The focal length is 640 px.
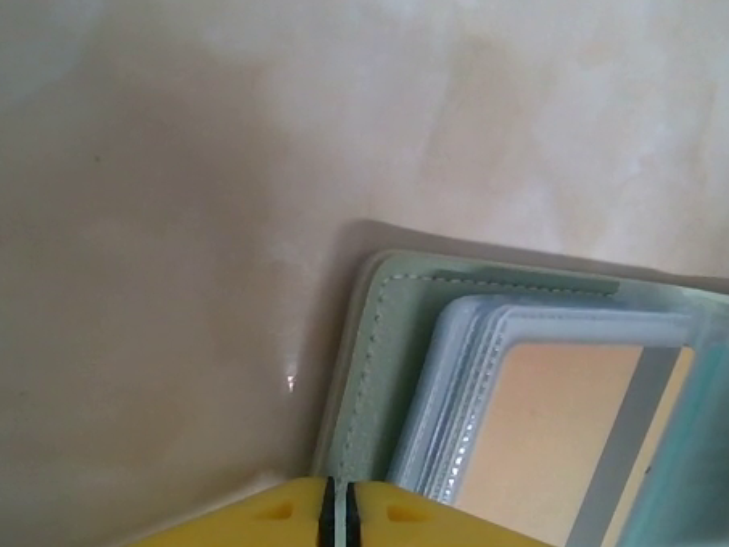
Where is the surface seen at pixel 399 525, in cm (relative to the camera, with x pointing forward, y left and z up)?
(7.5, -0.4, -3.0)

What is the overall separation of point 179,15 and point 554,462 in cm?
9.5

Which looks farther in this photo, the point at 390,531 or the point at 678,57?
the point at 678,57

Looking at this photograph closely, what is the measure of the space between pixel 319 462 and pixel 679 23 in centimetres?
9.6

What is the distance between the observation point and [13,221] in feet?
0.23

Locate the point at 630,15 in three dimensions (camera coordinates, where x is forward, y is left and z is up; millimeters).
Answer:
(105, -43, 42)

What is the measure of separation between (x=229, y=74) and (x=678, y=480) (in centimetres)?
13.0

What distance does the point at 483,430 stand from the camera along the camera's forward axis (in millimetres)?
102

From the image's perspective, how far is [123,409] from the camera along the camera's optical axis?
82 millimetres

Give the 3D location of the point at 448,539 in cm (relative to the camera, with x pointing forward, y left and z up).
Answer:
(7.2, -0.9, -3.0)

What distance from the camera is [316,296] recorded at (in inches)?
3.62

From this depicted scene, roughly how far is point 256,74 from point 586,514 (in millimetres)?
104

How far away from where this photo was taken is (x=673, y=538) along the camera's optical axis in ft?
0.50

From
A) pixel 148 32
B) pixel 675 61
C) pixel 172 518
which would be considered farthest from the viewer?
pixel 675 61

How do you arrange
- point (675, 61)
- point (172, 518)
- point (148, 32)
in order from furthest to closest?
point (675, 61)
point (172, 518)
point (148, 32)

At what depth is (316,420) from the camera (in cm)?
10.0

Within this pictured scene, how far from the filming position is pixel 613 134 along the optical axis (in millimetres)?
112

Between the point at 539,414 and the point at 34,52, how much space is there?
9.1cm

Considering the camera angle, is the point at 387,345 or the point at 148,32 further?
the point at 387,345

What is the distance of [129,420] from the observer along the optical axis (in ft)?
0.27

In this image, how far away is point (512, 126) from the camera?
0.10 meters

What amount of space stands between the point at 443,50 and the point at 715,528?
0.14 meters

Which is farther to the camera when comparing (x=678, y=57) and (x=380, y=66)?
(x=678, y=57)
